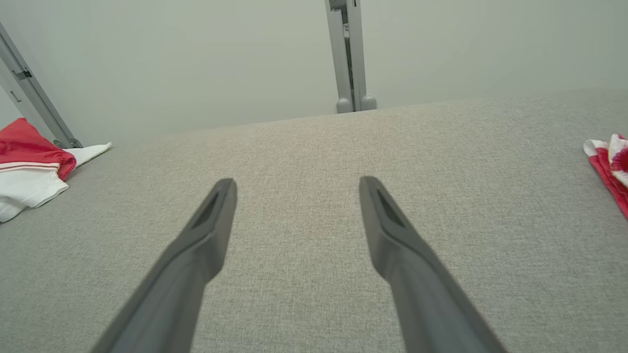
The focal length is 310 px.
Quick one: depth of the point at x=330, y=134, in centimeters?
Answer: 45.6 cm
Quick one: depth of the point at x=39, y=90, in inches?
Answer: 36.3 in
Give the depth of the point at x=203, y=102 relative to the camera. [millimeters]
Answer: 920 mm
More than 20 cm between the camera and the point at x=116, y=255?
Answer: Yes
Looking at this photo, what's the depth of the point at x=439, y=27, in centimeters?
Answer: 74.4 cm
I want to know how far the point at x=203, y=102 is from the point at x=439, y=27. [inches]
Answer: 26.7 in
